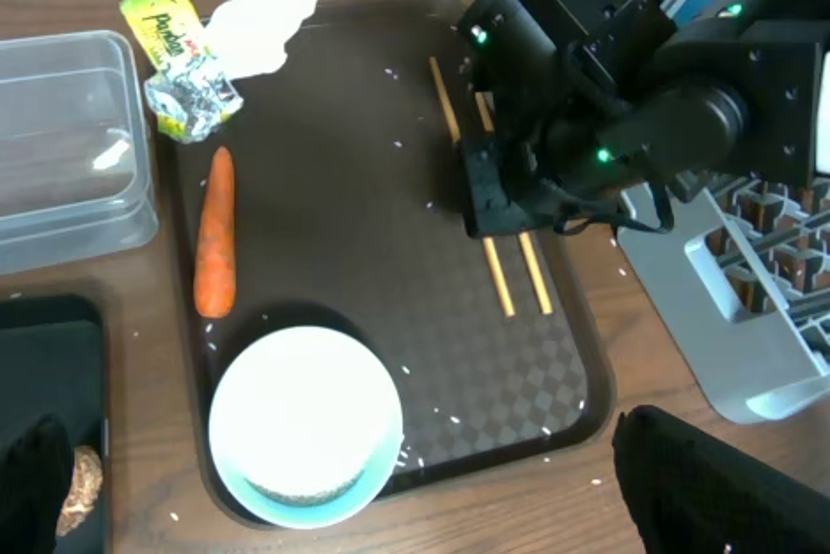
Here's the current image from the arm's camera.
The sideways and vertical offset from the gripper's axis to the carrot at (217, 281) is 8.9 cm left and 13.5 cm down.
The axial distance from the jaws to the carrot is 27.8 cm.
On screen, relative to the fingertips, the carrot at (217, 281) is higher.
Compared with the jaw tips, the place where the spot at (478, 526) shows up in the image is lower.
